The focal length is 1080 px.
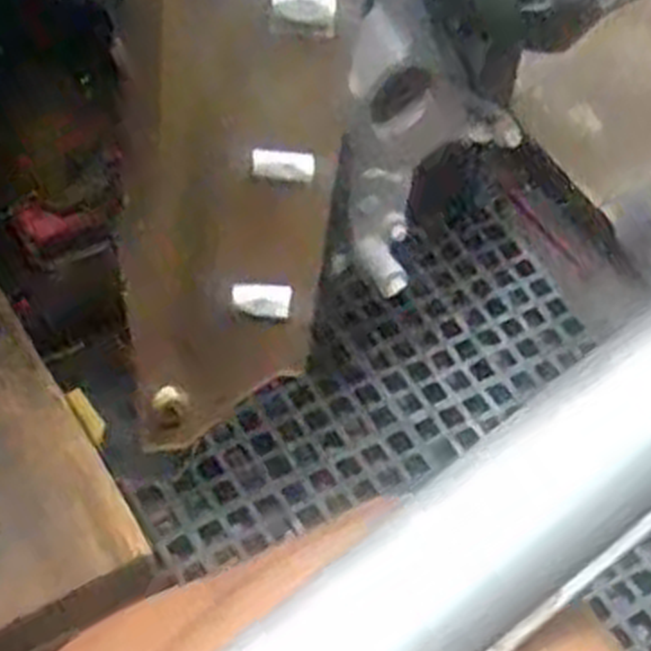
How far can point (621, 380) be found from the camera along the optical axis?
9.29 inches

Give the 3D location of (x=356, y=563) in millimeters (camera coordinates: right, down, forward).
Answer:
(7, 50, 222)

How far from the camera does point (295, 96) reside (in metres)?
0.68

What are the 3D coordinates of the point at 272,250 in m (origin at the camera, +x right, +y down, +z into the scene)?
(-0.036, -0.048, 0.728)

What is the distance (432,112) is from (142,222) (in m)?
0.23

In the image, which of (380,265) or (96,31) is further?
(380,265)

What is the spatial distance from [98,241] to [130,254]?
0.02m

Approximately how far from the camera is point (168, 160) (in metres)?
0.71

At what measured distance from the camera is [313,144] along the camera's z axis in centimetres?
69.8

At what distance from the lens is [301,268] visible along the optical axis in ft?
2.42

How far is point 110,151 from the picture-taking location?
27.87 inches

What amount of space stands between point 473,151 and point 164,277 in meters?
0.26

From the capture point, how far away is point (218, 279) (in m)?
0.74

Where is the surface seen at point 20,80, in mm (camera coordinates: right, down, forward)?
(-183, -145, 667)

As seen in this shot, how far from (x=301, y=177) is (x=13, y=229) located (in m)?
0.20

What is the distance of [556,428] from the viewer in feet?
0.75

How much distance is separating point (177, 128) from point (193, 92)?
0.089 ft

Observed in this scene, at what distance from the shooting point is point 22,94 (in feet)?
2.21

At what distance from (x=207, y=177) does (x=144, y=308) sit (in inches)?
4.03
